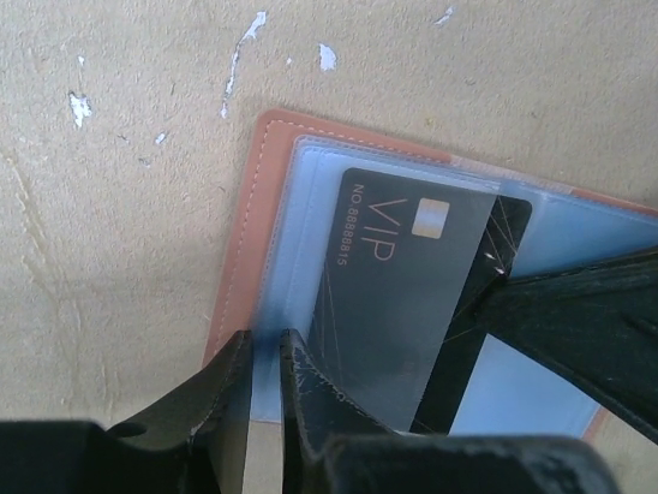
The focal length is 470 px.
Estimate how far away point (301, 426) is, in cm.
7.4
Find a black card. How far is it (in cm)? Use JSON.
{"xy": [404, 242], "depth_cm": 15.0}
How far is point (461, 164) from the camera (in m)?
0.15
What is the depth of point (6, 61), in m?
0.12
